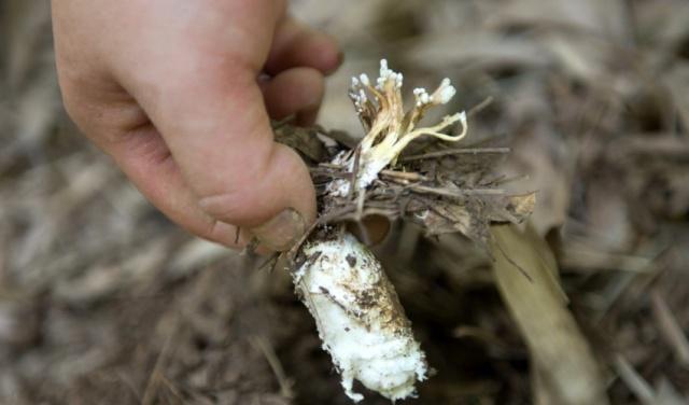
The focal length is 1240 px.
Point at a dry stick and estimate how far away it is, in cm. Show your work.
Position in the image: (454, 153)
Edges: (399, 158), (510, 149)
Size in the image = sqrt((510 - 399)**2 + (158 - 149)**2) = 111 px
Real size ~ 3.0 cm
Depth = focal length * real size / size in the image = 1240 * 3.0 / 111 = 33.5 cm
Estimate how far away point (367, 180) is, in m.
0.321
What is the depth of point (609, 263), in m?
0.414
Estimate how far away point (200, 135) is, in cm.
28.4
